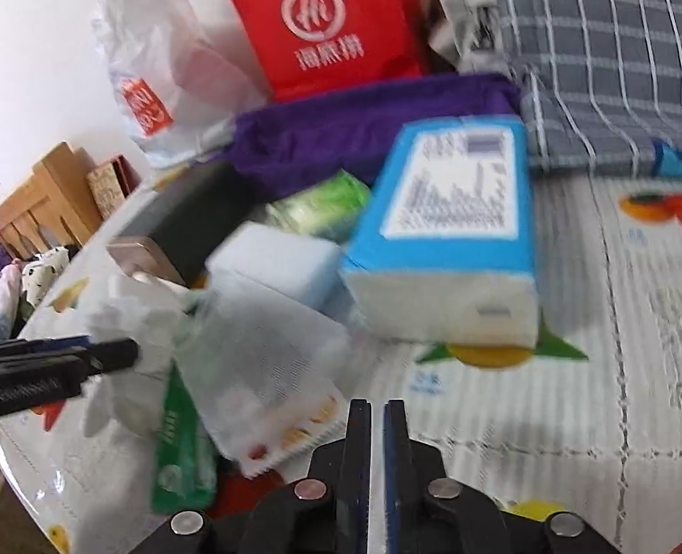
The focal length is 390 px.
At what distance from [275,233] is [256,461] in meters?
0.151

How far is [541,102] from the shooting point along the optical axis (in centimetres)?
29.2

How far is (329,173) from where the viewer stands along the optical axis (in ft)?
1.107

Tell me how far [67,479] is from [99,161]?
98.0 centimetres

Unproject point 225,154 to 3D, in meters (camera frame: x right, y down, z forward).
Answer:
(-0.144, -0.152, 0.455)

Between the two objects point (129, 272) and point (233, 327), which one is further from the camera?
point (129, 272)

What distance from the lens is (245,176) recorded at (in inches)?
14.51

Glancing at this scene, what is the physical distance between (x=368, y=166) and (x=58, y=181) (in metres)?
0.975

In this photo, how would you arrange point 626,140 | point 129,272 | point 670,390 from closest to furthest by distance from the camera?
point 670,390
point 626,140
point 129,272

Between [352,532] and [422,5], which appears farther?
[422,5]

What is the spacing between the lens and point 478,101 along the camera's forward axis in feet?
1.276

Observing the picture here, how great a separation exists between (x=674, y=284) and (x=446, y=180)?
0.498 ft

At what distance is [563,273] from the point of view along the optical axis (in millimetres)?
206

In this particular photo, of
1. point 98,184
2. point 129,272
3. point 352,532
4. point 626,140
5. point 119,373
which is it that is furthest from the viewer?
point 98,184

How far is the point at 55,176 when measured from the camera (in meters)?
0.837

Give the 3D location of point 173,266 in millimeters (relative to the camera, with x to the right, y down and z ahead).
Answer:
(-139, -11, 305)

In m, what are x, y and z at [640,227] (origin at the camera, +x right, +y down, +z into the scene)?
(0.200, -0.038, 0.208)

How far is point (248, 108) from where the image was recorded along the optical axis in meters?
0.564

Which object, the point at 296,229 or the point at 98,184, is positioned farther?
the point at 98,184

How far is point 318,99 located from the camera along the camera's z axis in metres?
0.504

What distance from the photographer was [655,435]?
0.399 ft

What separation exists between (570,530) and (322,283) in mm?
198

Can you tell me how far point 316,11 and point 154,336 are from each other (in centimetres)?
44.4
